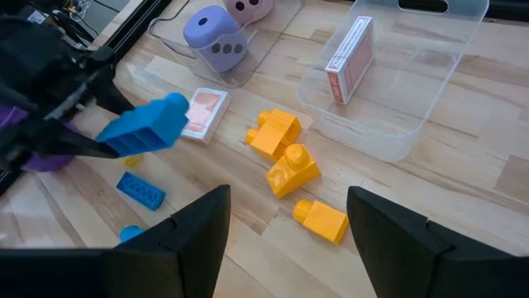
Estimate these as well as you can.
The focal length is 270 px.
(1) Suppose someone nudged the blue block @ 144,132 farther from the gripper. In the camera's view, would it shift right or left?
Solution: Left
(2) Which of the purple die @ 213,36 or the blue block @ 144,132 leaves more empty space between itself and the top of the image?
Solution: The blue block
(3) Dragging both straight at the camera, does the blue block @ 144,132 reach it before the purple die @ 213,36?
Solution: Yes
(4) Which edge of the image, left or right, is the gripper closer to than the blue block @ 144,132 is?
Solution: Right
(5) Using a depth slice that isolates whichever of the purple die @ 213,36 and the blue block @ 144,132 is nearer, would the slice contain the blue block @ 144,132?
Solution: Yes
